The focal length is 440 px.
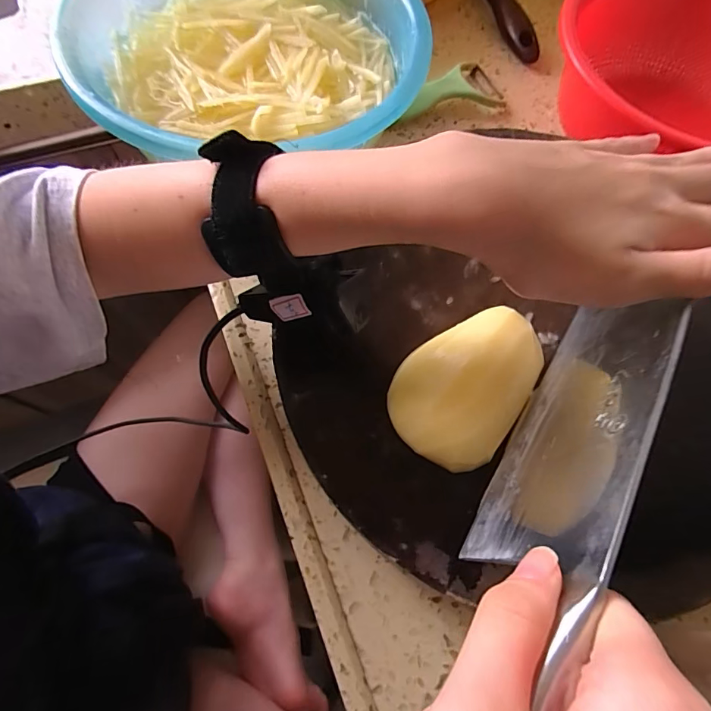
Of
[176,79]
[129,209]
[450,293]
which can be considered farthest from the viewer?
[176,79]

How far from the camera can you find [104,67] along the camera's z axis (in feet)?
1.055

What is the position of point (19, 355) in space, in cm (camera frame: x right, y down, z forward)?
(-19.1, 0.0, 24.9)

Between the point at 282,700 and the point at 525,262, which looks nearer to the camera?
the point at 525,262

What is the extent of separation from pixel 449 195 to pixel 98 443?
51.7 centimetres

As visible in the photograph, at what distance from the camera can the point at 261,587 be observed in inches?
21.52

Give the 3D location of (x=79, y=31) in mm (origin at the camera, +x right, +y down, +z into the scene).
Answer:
(-184, -216, 292)

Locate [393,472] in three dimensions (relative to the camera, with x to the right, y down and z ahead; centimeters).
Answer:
(2.1, 6.5, 24.3)

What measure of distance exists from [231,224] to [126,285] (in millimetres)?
97

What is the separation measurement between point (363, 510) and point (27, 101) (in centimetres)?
46.8

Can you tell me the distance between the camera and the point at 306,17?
14.03 inches

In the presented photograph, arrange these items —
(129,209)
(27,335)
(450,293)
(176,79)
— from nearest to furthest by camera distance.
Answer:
(129,209) < (27,335) < (450,293) < (176,79)

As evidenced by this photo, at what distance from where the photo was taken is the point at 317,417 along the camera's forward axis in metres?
0.254

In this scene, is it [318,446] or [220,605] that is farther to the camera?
[220,605]

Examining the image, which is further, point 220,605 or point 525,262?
point 220,605

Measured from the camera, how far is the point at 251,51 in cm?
34.0

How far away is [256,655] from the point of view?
0.516 meters

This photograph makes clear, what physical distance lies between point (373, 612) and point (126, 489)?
382 millimetres

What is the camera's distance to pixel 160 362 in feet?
1.843

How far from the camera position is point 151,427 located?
52.7 cm

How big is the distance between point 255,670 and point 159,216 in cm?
53.3

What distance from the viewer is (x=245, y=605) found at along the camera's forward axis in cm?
52.6

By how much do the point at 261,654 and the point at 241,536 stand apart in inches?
5.27
